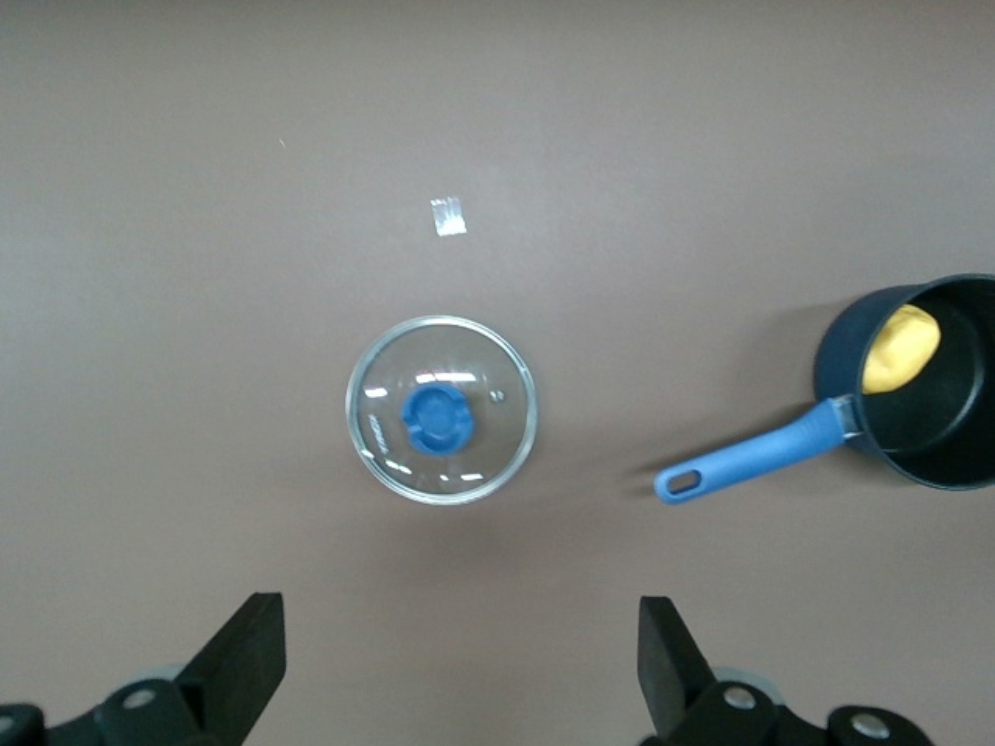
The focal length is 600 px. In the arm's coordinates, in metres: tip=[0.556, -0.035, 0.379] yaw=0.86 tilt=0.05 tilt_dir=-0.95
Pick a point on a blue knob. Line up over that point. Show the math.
Blue knob: pixel (437, 415)
Going straight down, the gripper lands at: (495, 392)
Offset right in the image ≈ -0.046 m
Offset up in the image ≈ -0.011 m
Image right, in the arm's axes = (cos(yaw), sin(yaw)) = (cos(0.86), sin(0.86)) = (0.652, 0.758)
Image up, in the arm's axes = (-sin(yaw), cos(yaw)) = (-0.758, 0.652)
Move = offset right · image right + offset up · image up = -0.046 · (0.652, 0.758) + (-0.011) · (-0.758, 0.652) = (-0.022, -0.042) m
Goal = tip + move = (0.556, -0.035) + (-0.022, -0.042) = (0.534, -0.077) m
Length of the move = √((-0.022)² + (-0.042)²) = 0.047 m
Lined up before the move (within 0.02 m)? 0.047 ≥ 0.02, so no
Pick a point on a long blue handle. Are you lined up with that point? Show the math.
Long blue handle: pixel (816, 431)
Going straight down, the gripper lands at: (495, 392)
Offset right in the image ≈ 0.251 m
Offset up in the image ≈ -0.022 m
Image right, in the arm's axes = (cos(yaw), sin(yaw)) = (cos(0.86), sin(0.86)) = (0.652, 0.758)
Image up, in the arm's axes = (-sin(yaw), cos(yaw)) = (-0.758, 0.652)
Move = offset right · image right + offset up · image up = 0.251 · (0.652, 0.758) + (-0.022) · (-0.758, 0.652) = (0.180, 0.176) m
Goal = tip + move = (0.556, -0.035) + (0.180, 0.176) = (0.736, 0.141) m
Length of the move = √(0.180² + 0.176²) = 0.252 m
Lined up (within 0.02 m)? 0.252 ≥ 0.02, so no
